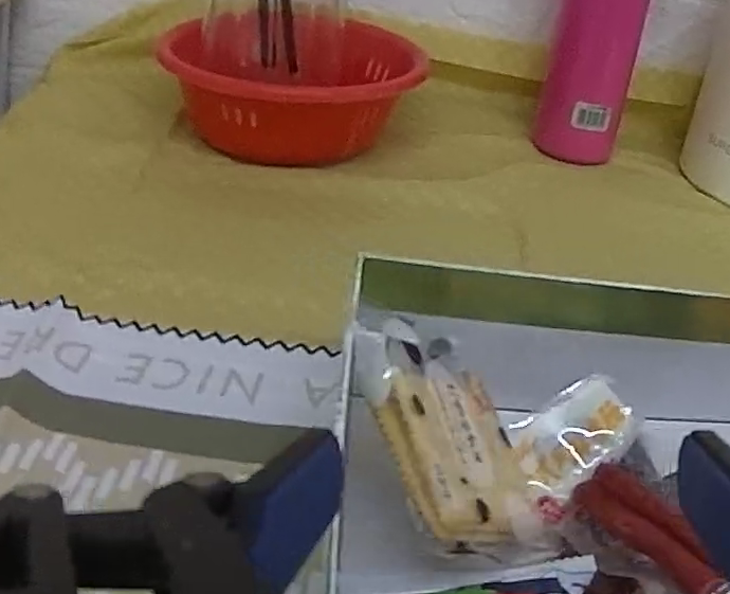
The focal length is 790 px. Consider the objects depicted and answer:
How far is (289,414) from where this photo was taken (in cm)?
31.7

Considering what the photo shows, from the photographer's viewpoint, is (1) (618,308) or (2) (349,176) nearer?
(1) (618,308)

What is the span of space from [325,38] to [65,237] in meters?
0.217

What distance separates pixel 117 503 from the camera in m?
0.268

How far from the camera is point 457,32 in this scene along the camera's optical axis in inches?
23.45

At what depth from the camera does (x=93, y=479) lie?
277 millimetres

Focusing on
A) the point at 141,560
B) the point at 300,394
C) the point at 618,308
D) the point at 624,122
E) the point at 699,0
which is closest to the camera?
the point at 141,560

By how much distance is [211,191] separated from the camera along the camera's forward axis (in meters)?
0.461

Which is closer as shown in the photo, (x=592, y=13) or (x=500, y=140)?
(x=592, y=13)

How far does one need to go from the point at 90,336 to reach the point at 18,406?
0.180 feet

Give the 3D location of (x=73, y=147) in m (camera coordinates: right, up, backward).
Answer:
(-0.195, 0.093, -0.488)

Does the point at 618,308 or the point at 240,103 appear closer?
the point at 618,308

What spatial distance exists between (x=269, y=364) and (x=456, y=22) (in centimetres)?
37.2

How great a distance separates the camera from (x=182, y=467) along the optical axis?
11.33 inches

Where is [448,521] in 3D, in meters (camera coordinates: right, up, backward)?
(0.023, -0.066, -0.225)

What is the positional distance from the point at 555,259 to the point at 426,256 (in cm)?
7.8

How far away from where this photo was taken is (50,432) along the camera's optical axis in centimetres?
29.1

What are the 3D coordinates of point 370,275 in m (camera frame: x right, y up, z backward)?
(0.002, 0.008, -0.294)

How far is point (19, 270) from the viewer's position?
1.229 feet

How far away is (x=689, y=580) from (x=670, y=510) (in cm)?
2.9

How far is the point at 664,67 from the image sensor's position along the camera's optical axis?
0.595 meters

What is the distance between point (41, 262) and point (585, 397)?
27.2 cm

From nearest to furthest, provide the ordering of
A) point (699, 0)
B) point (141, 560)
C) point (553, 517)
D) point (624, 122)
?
point (141, 560)
point (553, 517)
point (699, 0)
point (624, 122)
